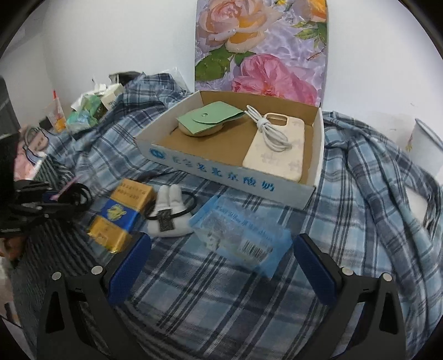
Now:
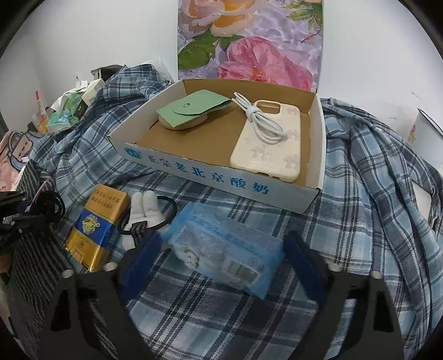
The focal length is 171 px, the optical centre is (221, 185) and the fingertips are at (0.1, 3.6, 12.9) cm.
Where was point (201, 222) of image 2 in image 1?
[224, 210]
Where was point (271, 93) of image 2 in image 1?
[279, 107]
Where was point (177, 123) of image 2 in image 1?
[196, 130]
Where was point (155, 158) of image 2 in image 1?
[179, 159]
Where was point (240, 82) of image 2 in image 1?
[252, 95]
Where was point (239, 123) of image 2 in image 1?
[251, 132]
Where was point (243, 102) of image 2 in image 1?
[255, 114]
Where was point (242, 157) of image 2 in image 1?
[253, 161]
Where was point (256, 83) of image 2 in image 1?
[266, 97]
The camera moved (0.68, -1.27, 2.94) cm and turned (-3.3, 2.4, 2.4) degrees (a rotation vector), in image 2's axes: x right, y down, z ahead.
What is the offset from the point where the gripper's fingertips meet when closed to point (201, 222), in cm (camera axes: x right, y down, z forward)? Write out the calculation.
Same point in image 1: (224, 210)
Lens distortion: small
With the camera's turn undone = (224, 210) rotated by (3.3, -2.4, -2.4) degrees = (218, 200)
Disparity in y = 200 - 222 = -22 px
Pixels from centre = 200 - 185 = 15 px
Depth = (focal length × move down - pixels from centre × move ahead) / disparity = (171 × (-1.27) - 15 × 2.94) / (-22) = (-217.17 - 44.1) / (-22) = -261.27 / (-22) = 11.9 cm
Right of the camera = (x - centre x) × depth / focal length = (201 - 221) × 11.9 / 171 = -1.4 cm
Down from the camera = (y - centre y) × depth / focal length = (222 - 185) × 11.9 / 171 = 2.6 cm
From the fingertips = (right, down, depth) - fingertips = (-1.4, 2.6, 11.9) - (0.1, 3.6, 12.9) = (-1.5, -1.0, -1.0) cm
Would the fingertips close on that exact spot? maybe
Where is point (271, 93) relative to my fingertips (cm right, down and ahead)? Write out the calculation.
Same point in image 1: (279, 107)
Lens distortion: too large to triangulate
Depth by eye ≈ 22.9 cm
Right of the camera ≈ 7.8 cm
Down from the camera ≈ -14.3 cm
From the fingertips = (right, down, depth) - fingertips = (7.8, -14.3, 22.9) - (0.1, 3.6, 12.9) = (7.7, -17.9, 10.0) cm
Would the fingertips close on that exact spot? no
